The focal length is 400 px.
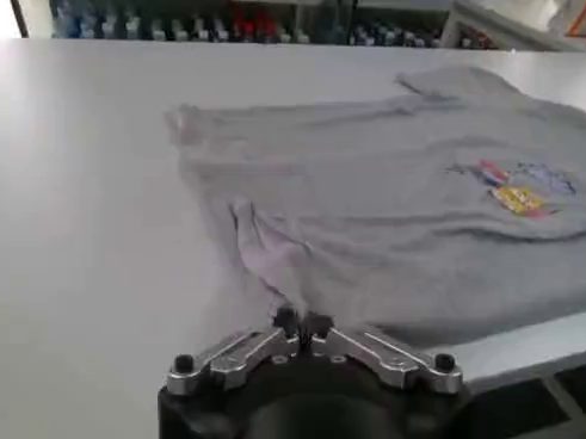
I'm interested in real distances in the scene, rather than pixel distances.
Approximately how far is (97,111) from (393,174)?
0.33 m

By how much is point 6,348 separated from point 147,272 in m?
0.09

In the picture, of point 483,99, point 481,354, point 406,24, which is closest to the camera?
point 481,354

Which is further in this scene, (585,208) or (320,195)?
(585,208)

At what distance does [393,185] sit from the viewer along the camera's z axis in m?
0.39

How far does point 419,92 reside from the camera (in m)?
0.59

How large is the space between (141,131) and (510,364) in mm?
384

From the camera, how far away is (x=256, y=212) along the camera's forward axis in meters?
0.33

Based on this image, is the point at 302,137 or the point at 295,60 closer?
the point at 302,137

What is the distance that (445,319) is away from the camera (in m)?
0.27

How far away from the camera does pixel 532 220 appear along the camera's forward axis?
1.230 feet

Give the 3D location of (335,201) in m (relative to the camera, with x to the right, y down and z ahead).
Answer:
(0.038, -0.017, 0.359)

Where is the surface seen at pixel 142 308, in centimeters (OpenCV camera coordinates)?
(-9.7, 5.7, 24.9)

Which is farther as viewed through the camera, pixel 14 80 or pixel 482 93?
pixel 482 93

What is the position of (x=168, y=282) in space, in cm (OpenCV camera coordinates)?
(-8.6, 4.3, 26.8)

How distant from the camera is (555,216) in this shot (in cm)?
38.5

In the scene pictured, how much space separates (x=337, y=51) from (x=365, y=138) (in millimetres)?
297

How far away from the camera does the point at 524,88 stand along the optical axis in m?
0.66

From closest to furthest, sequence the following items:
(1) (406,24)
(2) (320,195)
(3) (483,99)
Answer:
1. (2) (320,195)
2. (3) (483,99)
3. (1) (406,24)

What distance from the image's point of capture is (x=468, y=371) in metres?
0.25

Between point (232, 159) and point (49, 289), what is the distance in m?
0.20

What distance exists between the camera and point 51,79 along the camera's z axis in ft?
1.55

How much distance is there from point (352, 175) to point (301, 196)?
67 mm
